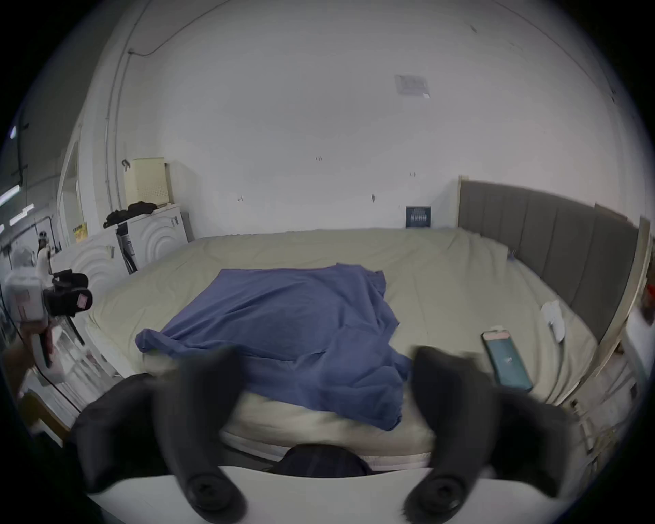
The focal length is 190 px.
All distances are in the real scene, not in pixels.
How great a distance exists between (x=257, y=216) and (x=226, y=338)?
46.35 inches

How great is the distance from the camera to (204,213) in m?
1.449

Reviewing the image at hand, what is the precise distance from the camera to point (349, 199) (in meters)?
1.249

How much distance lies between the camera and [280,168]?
1224mm

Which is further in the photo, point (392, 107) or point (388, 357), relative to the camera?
point (392, 107)

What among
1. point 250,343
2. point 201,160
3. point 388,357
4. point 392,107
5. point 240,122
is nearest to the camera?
point 388,357

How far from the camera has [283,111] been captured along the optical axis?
105.1 centimetres

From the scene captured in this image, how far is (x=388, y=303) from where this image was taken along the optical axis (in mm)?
476

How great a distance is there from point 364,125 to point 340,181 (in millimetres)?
417

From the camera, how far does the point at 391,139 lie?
3.423 ft

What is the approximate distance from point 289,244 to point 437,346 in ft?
2.724

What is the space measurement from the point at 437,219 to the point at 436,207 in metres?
0.086

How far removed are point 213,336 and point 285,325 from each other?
18.1 centimetres

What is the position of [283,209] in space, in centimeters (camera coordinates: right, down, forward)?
(-31.7, -37.6, 134.3)

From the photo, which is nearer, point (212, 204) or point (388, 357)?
point (388, 357)

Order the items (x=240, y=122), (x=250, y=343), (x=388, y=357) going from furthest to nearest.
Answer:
(x=240, y=122) > (x=250, y=343) > (x=388, y=357)

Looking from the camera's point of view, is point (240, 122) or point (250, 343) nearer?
point (250, 343)

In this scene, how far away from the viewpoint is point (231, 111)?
3.505 feet

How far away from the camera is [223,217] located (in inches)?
56.69

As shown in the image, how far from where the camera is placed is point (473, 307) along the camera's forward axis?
0.403 meters

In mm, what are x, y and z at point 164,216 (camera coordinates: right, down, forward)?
(-1300, -362, 1162)

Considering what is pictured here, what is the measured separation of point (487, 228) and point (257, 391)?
1.088 m

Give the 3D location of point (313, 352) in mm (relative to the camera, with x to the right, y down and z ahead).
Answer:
(-27, 175, 349)
